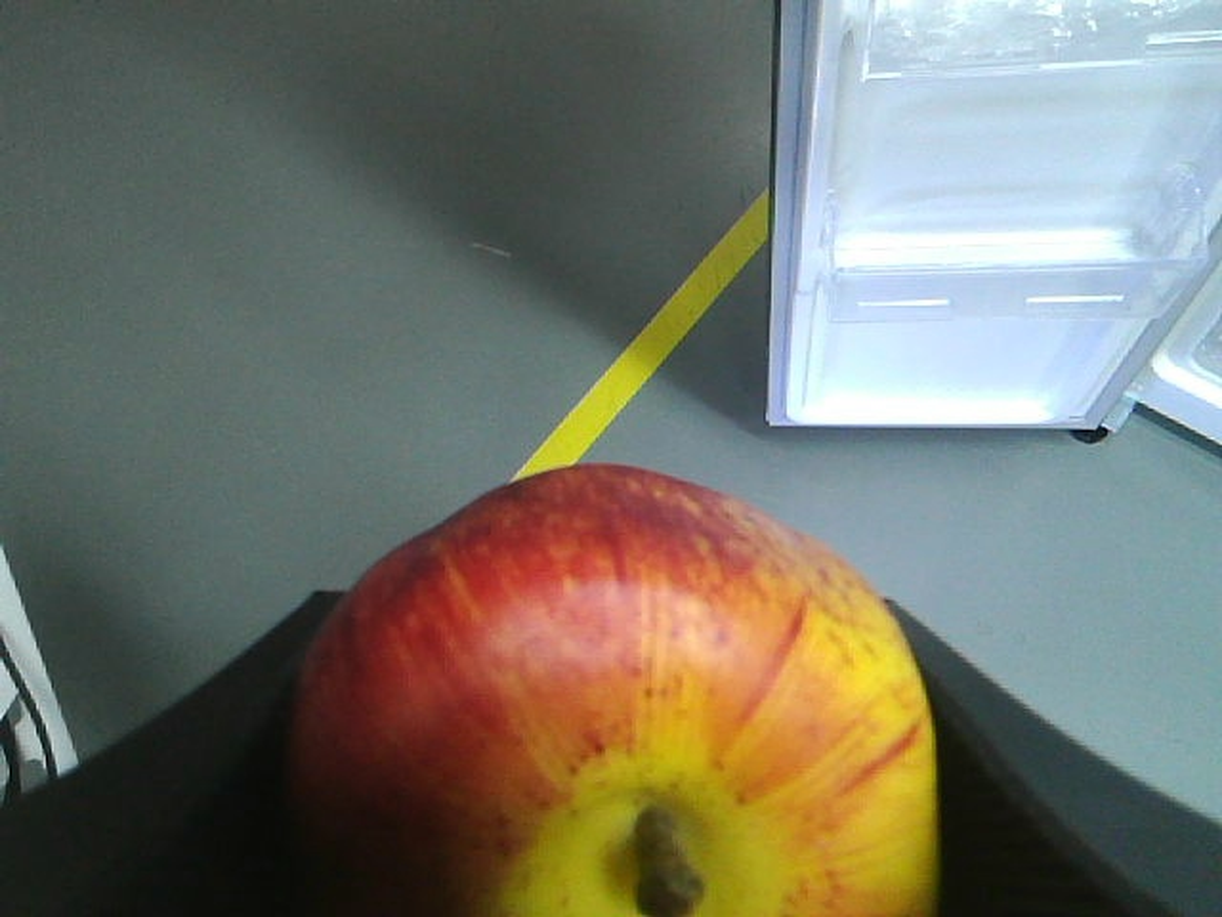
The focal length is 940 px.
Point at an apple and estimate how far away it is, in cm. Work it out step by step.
Location: (613, 696)
Endpoints: (296, 690), (923, 690)
Span in pixels = 923 - 296 = 627 px
Actual span ≈ 6.2 cm
Distance from the camera = focal length × actual span / span in pixels = 940 × 6.2 / 627 = 9.3 cm
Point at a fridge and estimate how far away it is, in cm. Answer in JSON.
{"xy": [999, 167], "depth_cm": 75.5}
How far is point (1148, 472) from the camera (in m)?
1.162
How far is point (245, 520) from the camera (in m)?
1.298
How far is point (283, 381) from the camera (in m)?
1.395
